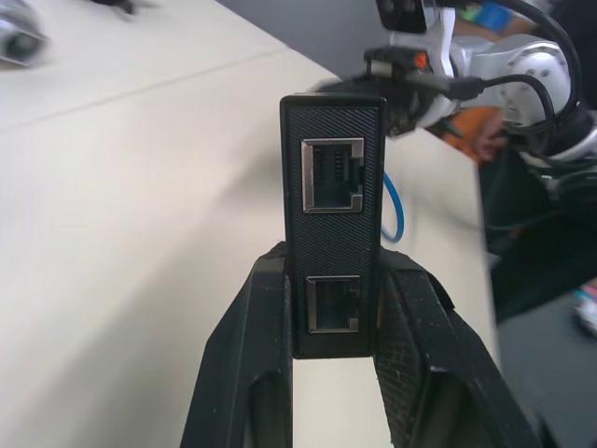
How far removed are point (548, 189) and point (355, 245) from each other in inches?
16.17

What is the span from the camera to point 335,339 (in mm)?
84

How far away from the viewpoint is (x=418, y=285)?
0.073m

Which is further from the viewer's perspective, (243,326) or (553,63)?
(553,63)

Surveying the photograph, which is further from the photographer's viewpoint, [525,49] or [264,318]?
[525,49]

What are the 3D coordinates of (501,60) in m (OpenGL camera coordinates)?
(0.174, 0.142, -0.311)

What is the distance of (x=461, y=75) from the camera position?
317 mm

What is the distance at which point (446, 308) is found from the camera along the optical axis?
0.223ft

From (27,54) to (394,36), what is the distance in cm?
32.6

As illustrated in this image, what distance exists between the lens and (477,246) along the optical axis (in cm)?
53.8

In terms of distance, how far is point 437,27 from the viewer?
0.276 m

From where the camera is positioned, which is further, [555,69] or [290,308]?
[555,69]

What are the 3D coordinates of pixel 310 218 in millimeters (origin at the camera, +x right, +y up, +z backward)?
(2, 1, -78)

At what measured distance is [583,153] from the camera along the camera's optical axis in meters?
0.348

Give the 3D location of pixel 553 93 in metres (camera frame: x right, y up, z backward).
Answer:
(0.222, 0.115, -0.316)

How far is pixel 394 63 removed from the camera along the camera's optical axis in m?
0.280

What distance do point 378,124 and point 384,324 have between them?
4.1 cm

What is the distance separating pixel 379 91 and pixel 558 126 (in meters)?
0.178

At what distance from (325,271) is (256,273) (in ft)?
0.049

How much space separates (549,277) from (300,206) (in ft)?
2.916

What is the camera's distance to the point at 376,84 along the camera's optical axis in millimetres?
293
